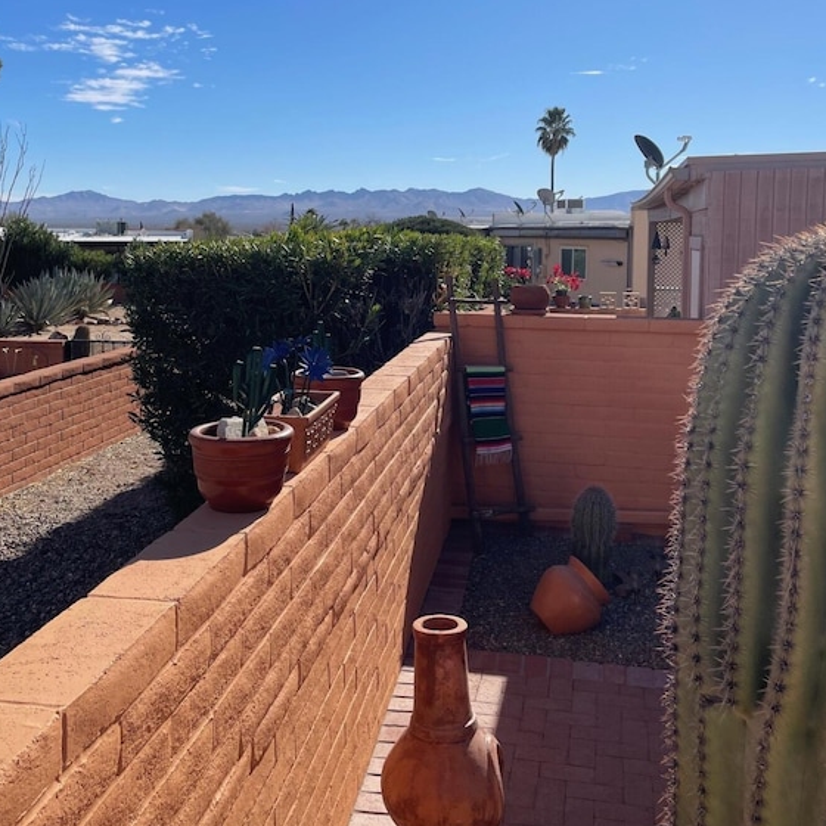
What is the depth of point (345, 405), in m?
3.219
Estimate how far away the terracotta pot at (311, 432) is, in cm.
262.0
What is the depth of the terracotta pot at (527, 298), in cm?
632.8
